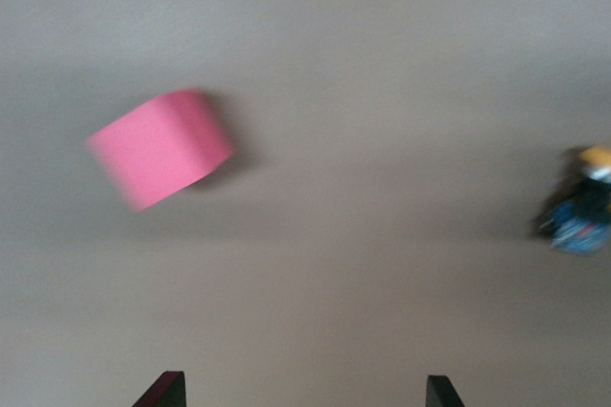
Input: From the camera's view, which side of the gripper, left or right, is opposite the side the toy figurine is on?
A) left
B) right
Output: A
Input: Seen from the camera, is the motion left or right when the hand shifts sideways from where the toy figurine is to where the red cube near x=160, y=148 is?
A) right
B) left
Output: B
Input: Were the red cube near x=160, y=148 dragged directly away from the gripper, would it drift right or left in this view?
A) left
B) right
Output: A
